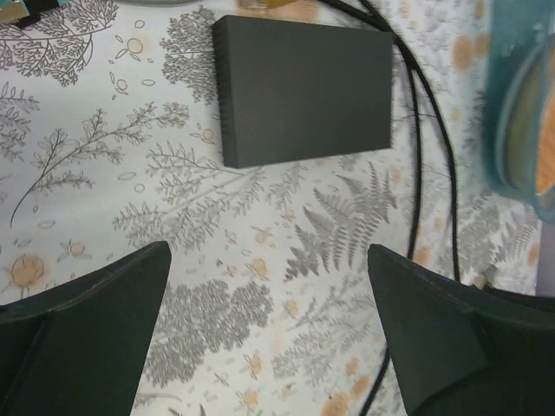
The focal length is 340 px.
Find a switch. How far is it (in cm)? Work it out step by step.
Pixel: (303, 92)
Edge pixels: (301, 22), (313, 158)
Size in pixels = √((313 − 301)² + (158 − 22)²) = 137 px
Physical size ≈ 9.8 cm
Distance from the camera = focal length × physical size / size in pixels = 340 × 9.8 / 137 = 24.3 cm
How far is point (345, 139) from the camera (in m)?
0.28
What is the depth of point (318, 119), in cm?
26.6
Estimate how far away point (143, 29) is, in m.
0.21
